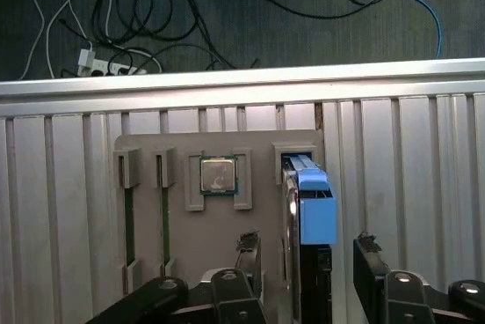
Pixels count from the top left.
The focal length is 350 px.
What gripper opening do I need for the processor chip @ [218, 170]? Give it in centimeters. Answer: 3.4cm, roughly.
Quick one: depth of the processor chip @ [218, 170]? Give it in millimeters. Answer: It's about 335mm away.
